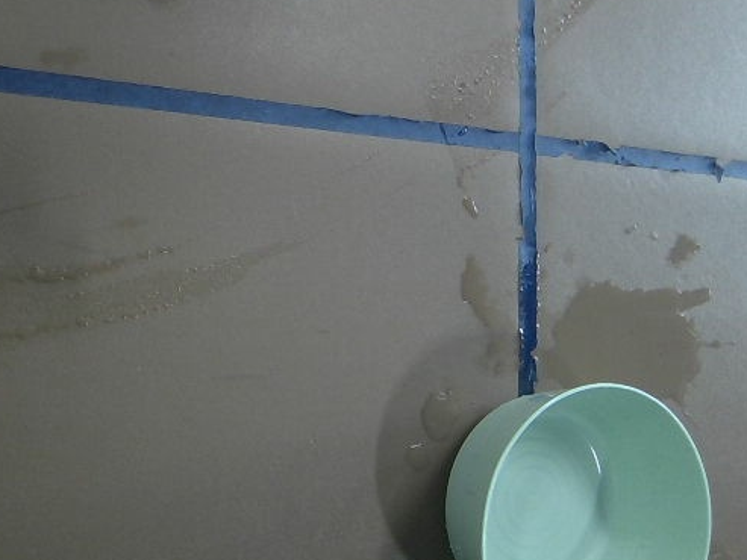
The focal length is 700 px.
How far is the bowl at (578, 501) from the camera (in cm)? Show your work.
True span ~ 11.8 cm
Edge pixels: (447, 494), (708, 494)
Apparent span = 708 - 447 = 261 px
Distance = focal length * true span / apparent span = 700 * 11.8 / 261 = 31.6 cm
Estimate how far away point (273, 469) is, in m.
0.293
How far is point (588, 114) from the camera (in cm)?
35.9
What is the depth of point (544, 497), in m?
0.331
